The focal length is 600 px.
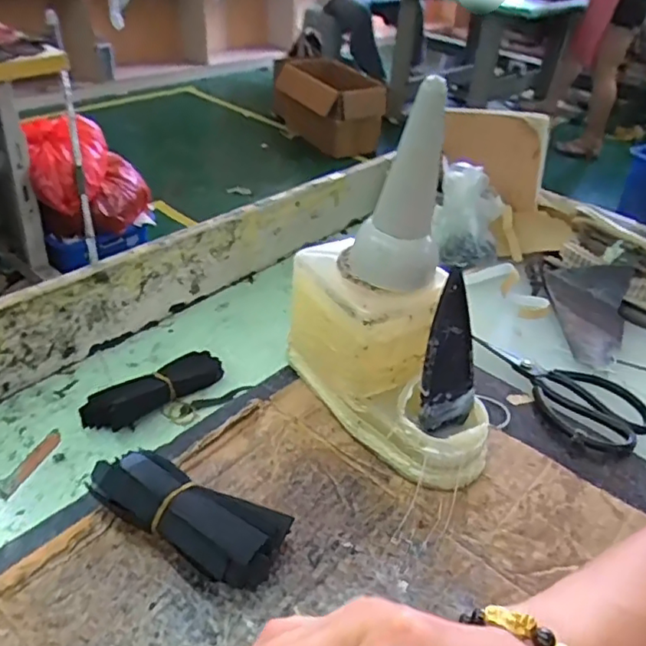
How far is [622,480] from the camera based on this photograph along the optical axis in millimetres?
492

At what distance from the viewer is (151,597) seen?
37.9cm

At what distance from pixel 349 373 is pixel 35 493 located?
0.268 m

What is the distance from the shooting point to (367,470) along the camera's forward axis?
47.6 centimetres

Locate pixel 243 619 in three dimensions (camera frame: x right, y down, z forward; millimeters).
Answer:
(-50, 184, 371)

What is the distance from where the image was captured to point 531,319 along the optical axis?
2.184 feet

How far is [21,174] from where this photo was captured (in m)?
1.578

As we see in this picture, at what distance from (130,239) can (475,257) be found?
1334 millimetres

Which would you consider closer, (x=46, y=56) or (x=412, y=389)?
(x=412, y=389)

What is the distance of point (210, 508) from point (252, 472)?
0.082m

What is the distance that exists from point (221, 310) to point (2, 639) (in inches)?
15.58

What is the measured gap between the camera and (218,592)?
38.5cm

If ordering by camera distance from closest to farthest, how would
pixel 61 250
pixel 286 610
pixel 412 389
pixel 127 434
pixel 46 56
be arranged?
pixel 286 610
pixel 412 389
pixel 127 434
pixel 46 56
pixel 61 250

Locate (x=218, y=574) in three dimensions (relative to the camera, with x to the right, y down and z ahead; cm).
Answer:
(-6.5, 15.5, 37.0)

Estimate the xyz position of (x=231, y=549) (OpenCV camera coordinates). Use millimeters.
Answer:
(-55, 136, 360)

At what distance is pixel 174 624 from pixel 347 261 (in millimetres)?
292

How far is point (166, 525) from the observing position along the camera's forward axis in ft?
1.264

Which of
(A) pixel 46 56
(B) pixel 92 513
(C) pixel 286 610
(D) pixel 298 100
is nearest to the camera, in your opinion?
(C) pixel 286 610

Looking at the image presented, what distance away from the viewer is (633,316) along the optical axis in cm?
69.0

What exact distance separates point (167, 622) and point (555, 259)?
587 millimetres

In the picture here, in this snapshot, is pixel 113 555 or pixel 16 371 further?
pixel 16 371

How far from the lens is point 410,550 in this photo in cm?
41.8
